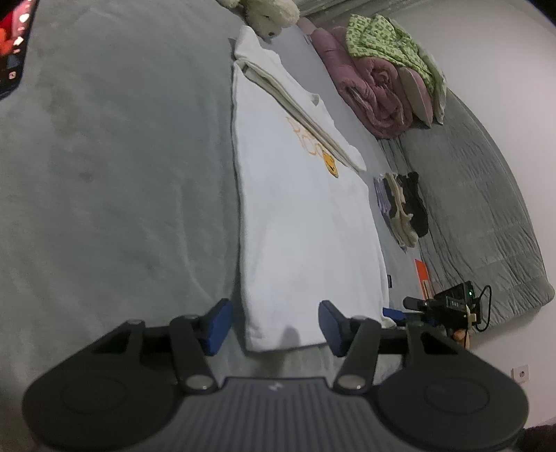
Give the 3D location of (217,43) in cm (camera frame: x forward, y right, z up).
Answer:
(25.1, -7.6, 25.6)

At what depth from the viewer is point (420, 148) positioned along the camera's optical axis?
108.8cm

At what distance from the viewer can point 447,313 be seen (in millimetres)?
330

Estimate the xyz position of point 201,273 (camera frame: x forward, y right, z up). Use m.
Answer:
(0.139, -0.041, -0.016)

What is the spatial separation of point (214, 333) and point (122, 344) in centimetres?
3.9

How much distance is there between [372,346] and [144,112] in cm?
17.7

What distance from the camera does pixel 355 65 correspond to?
897 mm

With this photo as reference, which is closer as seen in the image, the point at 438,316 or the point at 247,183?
the point at 247,183

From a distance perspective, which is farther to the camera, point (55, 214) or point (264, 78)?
point (264, 78)

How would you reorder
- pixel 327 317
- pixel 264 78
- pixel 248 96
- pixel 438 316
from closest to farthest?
1. pixel 327 317
2. pixel 248 96
3. pixel 264 78
4. pixel 438 316

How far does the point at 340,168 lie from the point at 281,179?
224mm

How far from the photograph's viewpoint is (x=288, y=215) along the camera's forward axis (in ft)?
0.751

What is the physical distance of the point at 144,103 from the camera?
0.137m

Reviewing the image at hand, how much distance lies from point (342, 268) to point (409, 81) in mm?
1081

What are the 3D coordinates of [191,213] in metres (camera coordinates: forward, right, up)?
(0.147, -0.050, 0.019)

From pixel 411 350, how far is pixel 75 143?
17.1 cm

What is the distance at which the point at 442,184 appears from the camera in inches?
38.83

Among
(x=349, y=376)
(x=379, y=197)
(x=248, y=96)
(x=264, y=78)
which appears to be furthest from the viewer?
(x=379, y=197)

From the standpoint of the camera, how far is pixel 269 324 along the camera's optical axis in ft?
0.530

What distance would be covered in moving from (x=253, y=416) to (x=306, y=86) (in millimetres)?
623

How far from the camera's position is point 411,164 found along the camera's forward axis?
3.589 feet

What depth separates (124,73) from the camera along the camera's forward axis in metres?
0.128

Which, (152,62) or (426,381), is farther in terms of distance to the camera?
(152,62)
